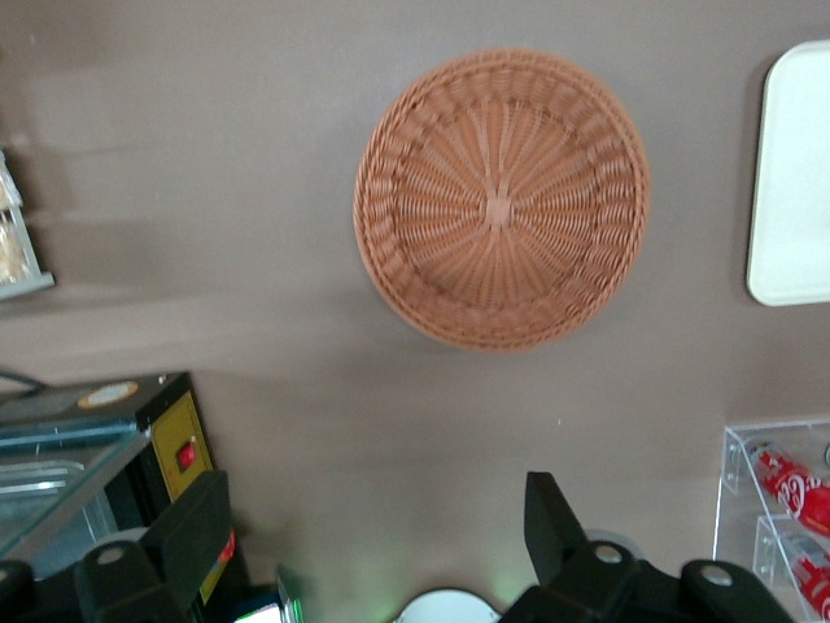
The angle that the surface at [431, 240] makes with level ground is 2°.
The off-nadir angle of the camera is 16°.
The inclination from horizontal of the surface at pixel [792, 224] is 0°.
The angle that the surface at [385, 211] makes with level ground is 54°.
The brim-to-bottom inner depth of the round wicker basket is 1.8 inches.
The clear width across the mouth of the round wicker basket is 10.9 inches.
